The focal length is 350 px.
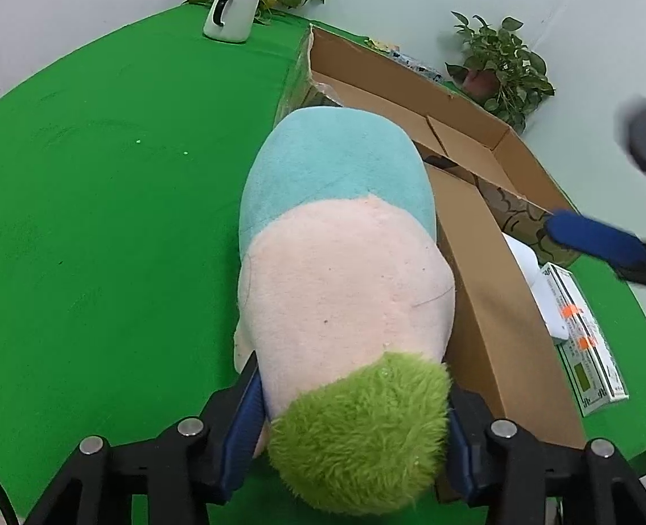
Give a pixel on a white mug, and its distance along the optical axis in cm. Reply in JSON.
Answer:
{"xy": [230, 12], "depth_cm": 47.6}

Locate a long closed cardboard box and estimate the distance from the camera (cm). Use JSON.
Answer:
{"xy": [503, 306], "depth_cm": 19.6}

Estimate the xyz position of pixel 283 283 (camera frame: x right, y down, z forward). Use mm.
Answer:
(-12, 7, 107)

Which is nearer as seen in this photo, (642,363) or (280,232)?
(280,232)

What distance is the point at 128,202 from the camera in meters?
0.219

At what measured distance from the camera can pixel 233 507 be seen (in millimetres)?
129

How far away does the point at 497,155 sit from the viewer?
62.1 centimetres

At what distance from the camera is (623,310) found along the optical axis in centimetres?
49.7

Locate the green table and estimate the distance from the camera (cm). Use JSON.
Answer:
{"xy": [77, 214], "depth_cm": 19.4}

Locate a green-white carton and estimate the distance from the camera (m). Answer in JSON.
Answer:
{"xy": [583, 334], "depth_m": 0.279}

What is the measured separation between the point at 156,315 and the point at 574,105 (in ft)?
4.198

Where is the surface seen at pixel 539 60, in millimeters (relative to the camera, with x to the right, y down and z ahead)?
(799, -773, 970)

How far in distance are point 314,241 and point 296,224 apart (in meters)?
0.010

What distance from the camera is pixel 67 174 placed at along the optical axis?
0.210m

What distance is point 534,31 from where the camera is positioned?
1028mm

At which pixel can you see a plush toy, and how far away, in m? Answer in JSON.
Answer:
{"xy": [344, 271], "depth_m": 0.104}

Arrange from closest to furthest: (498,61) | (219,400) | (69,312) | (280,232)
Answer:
(219,400) → (280,232) → (69,312) → (498,61)

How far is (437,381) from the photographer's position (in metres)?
0.088

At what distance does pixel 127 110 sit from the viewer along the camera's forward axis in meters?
0.287

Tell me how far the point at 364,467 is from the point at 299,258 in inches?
2.51

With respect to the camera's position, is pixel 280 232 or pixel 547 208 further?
pixel 547 208

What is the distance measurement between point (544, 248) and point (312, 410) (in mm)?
396
